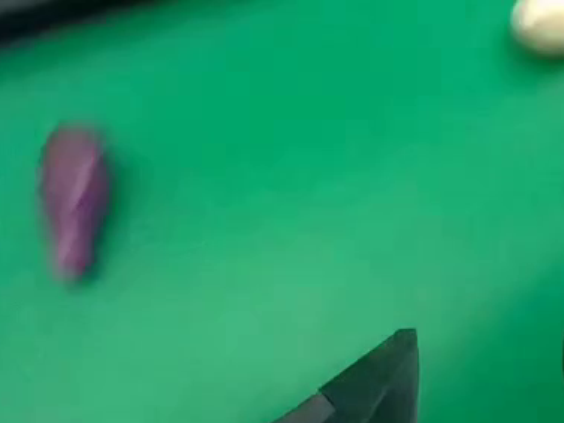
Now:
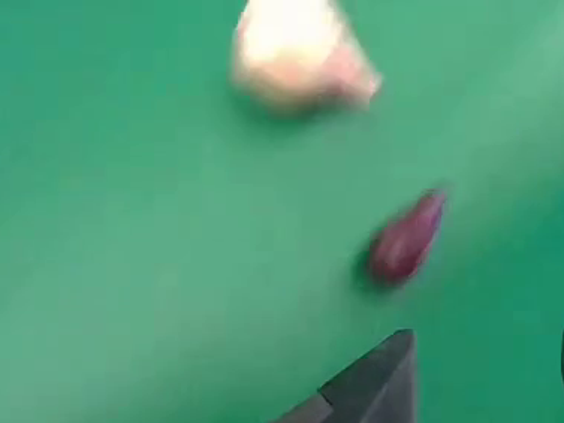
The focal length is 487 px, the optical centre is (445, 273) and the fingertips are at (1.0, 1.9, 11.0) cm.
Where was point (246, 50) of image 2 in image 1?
[527, 8]
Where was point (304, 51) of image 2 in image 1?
out of view
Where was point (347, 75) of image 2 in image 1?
out of view
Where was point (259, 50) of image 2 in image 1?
[536, 6]
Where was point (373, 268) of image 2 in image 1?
out of view
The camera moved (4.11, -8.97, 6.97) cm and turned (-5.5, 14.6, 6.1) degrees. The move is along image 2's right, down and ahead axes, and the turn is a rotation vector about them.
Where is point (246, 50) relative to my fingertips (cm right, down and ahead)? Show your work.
In image 1: (527, 8)
Lens distortion: small
Without the rotation = (527, 8) rotated by (5.5, -14.6, -6.1) degrees = (370, -56)
Parallax in x = 370 - 246 = 124 px
Pixels from centre = 370 - 445 = -75 px
Depth = (focal length * move right - pixels from centre * move ahead) / parallax = (487 * 4.11 - (-75) * 6.97) / 124 = (2001.57 - (-522.75)) / 124 = 2524.32 / 124 = 20.4 cm
Right of the camera = (x - centre x) * depth / focal length = (246 - 445) * 20.4 / 487 = -8.3 cm
Down from the camera = (y - centre y) * depth / focal length = (50 - 273) * 20.4 / 487 = -9.3 cm
From the fingertips = (right, down, depth) - fingertips = (-8.3, -9.3, 20.4) - (1.0, 1.9, 11.0) = (-9.3, -11.2, 9.4) cm
Between the fingers? no
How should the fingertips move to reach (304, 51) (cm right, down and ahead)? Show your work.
In image 1: out of view, so can't triangulate
Depth ≈ 19.5 cm
Right of the camera = (x - centre x) * depth / focal length = (304 - 445) * 19.5 / 487 = -5.6 cm
Down from the camera = (y - centre y) * depth / focal length = (51 - 273) * 19.5 / 487 = -8.9 cm
From the fingertips = (right, down, depth) - fingertips = (-5.6, -8.9, 19.5) - (1.0, 1.9, 11.0) = (-6.6, -10.8, 8.5) cm
Between the fingers? no
